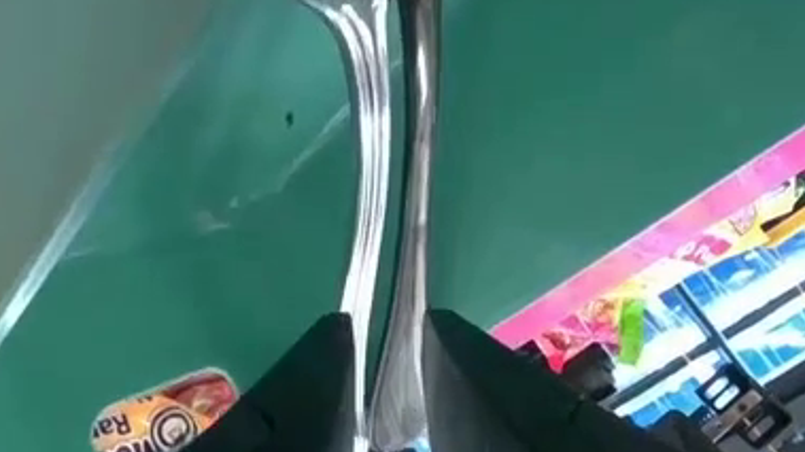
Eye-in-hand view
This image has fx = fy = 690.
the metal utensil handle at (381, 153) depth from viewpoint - 4.0 inches.
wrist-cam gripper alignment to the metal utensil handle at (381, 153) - Left: 0.1 inches, then up: 1.2 inches.
